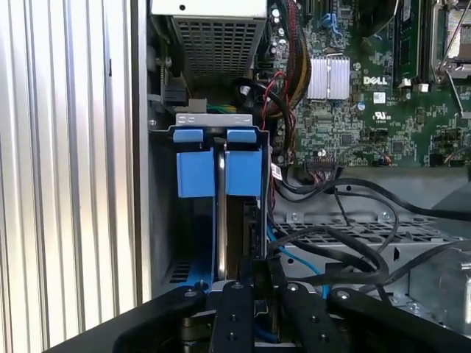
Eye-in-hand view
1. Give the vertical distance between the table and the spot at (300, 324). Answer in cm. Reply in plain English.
Measured up from the table, the spot at (300, 324) is at 24.5cm.
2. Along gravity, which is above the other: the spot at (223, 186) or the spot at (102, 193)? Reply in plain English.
The one that's higher is the spot at (223, 186).
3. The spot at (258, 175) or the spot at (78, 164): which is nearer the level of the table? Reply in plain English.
Of the spot at (258, 175) and the spot at (78, 164), the spot at (78, 164) is lower.
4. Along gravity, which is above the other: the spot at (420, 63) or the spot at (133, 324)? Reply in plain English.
Of the spot at (420, 63) and the spot at (133, 324), the spot at (133, 324) is higher.
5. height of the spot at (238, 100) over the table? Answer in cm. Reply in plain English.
The spot at (238, 100) is 3.7cm above the table.
